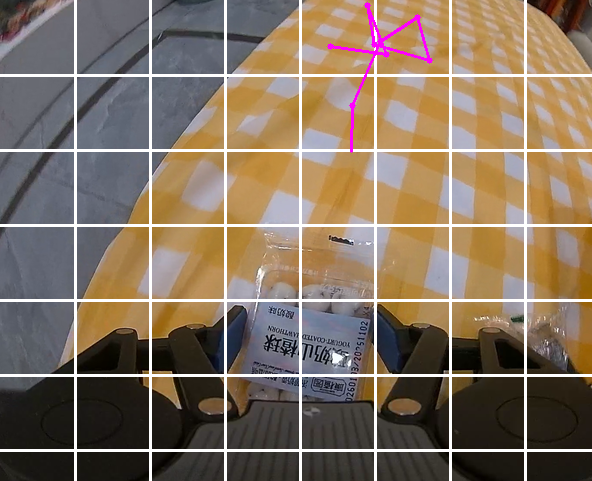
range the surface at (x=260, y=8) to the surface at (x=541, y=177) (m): 1.361
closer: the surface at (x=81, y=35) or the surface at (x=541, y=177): surface at (x=541, y=177)
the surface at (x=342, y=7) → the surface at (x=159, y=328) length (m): 0.413
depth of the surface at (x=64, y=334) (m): 0.529
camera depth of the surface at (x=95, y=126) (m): 0.783
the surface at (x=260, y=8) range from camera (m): 1.122
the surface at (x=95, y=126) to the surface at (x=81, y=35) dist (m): 0.487
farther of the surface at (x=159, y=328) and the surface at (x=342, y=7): surface at (x=342, y=7)
